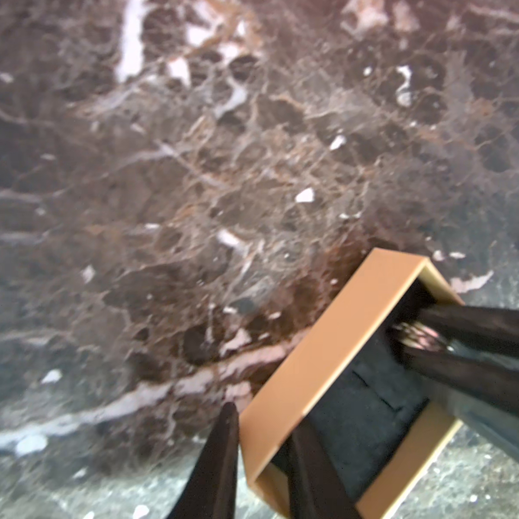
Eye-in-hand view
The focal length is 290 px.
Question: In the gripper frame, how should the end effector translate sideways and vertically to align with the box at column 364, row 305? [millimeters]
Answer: The sideways and vertical offset from the gripper's axis to the box at column 364, row 305 is 31 mm to the right and 35 mm up.

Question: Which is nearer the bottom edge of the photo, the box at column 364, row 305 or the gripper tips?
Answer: The gripper tips are closer to the bottom edge than the box at column 364, row 305.

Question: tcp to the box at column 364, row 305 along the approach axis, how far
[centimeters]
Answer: The box at column 364, row 305 is 0.9 cm ahead.

